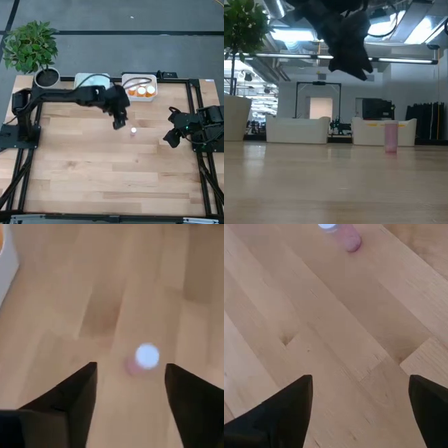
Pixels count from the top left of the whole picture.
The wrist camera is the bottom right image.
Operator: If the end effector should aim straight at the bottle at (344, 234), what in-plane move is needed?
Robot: 9 millimetres to the left and 83 millimetres up, then it's aligned.
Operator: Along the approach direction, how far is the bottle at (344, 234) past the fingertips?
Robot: Close to 147 millimetres.
